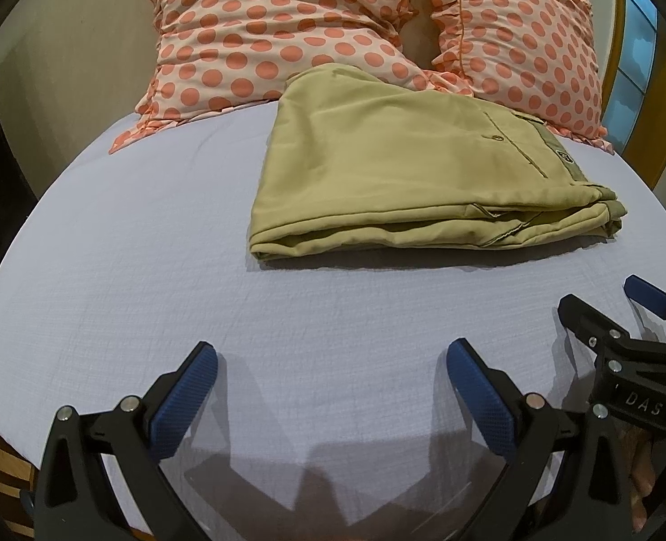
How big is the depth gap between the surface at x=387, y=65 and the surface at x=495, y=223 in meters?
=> 0.165 m.
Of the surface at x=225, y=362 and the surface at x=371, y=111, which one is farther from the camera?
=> The surface at x=371, y=111.
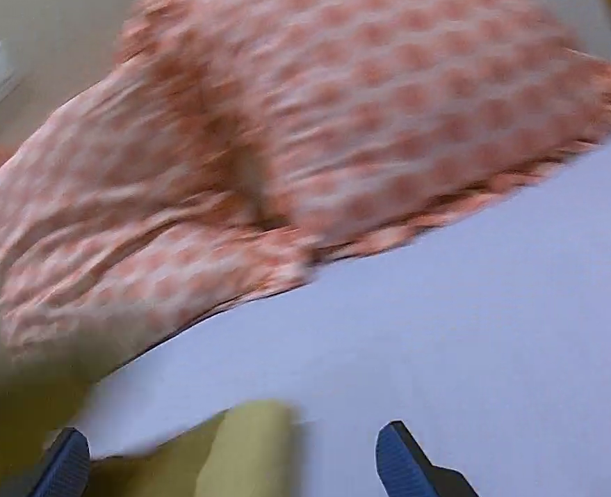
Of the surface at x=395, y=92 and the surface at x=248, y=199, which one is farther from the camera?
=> The surface at x=248, y=199.
